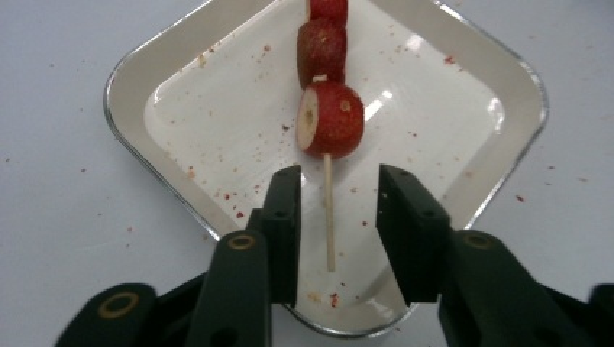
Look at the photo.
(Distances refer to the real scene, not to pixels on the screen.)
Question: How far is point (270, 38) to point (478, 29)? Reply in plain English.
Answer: They're about 4.0 inches apart.

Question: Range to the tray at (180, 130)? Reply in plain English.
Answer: I'd estimate 5.5 inches.

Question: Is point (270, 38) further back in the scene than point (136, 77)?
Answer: Yes

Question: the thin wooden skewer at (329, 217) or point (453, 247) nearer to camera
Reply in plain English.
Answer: Point (453, 247) is closer.

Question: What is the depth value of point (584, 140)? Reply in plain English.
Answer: I'd estimate 6.1 inches.

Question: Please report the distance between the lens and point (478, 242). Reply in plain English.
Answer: Estimated at 2.7 inches.

